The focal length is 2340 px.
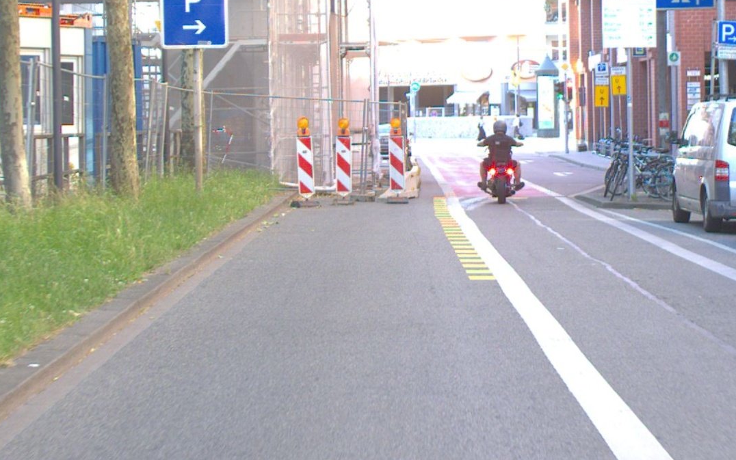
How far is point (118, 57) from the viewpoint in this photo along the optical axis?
1543 inches

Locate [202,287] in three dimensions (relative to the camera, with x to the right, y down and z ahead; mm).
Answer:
(-1531, 525, 21643)

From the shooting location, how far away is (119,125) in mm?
39213

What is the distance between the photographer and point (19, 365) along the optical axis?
13502 mm

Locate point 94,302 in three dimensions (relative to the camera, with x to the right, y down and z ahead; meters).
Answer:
(-2.01, 0.53, 17.27)

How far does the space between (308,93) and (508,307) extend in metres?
29.3

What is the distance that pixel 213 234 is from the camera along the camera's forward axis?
87.6 ft

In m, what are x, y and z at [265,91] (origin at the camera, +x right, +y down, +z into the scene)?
(-2.54, -3.42, 58.32)

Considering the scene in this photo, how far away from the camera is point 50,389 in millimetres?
13036

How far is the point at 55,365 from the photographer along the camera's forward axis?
45.6 ft

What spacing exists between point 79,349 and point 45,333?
25cm

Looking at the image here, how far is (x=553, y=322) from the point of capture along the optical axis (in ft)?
59.4

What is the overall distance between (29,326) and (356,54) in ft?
149

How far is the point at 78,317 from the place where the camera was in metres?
16.1

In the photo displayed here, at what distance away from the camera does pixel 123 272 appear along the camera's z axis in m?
19.7

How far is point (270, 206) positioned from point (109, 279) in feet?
60.0
